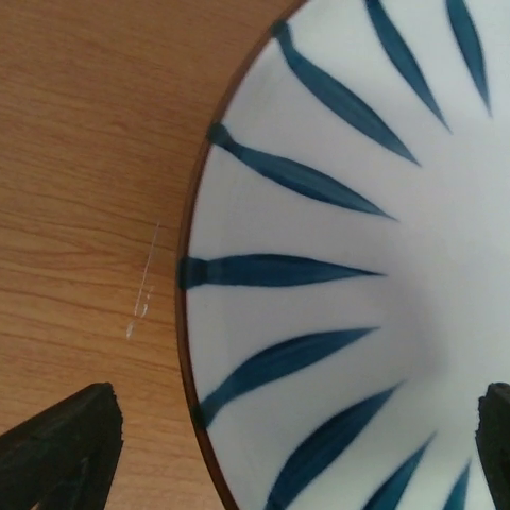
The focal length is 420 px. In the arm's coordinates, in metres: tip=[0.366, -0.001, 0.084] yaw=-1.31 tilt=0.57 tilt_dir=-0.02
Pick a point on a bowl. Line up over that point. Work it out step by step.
Bowl: pixel (408, 238)
Spot straight below the gripper: (296, 405)
Gap right in the image ≈ 0.033 m
Gap up in the image ≈ 0.042 m
Image right, in the arm's axes = (cos(yaw), sin(yaw)) = (cos(-1.31), sin(-1.31)) = (0.258, -0.966)
Image up, in the arm's axes = (-sin(yaw), cos(yaw)) = (0.966, 0.258)
Move = gap right * image right + gap up * image up = 0.033 * (0.258, -0.966) + 0.042 * (0.966, 0.258) = (0.049, -0.021) m
Goal = tip + move = (0.366, -0.001) + (0.049, -0.021) = (0.415, -0.022) m
Distance to move = sqrt(0.049^2 + (-0.021)^2) = 0.053 m
Lined up to begin with (within 0.02 m)? 0.053 >= 0.02, so no
